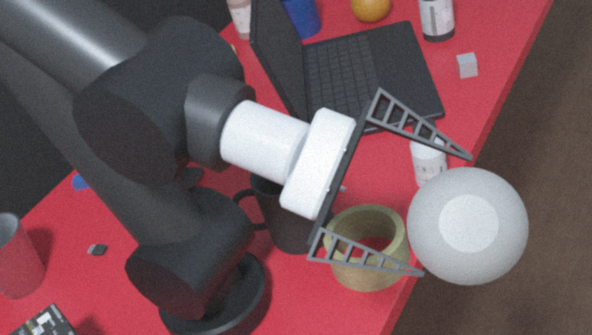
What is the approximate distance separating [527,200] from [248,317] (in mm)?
1274

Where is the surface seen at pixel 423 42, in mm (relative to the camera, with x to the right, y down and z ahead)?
(224, -219, 1111)

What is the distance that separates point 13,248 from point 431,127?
0.591 metres

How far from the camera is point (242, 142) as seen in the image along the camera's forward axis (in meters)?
0.494

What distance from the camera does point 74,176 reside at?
1035 millimetres

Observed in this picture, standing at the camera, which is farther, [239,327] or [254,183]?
[254,183]

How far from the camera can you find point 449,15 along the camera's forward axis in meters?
1.074

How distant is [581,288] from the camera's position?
151.5cm

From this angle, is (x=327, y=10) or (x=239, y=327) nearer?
(x=239, y=327)

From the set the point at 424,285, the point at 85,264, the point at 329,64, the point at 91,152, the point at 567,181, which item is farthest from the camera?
the point at 567,181

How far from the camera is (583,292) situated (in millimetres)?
1506

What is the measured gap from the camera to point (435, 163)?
0.799 meters

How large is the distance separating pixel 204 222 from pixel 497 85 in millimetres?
530

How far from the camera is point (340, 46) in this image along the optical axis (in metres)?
1.147

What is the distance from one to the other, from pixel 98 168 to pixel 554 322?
4.000 ft

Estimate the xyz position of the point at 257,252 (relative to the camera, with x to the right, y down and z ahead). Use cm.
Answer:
(-4.9, 11.0, 82.0)

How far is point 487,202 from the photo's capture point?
0.461 meters
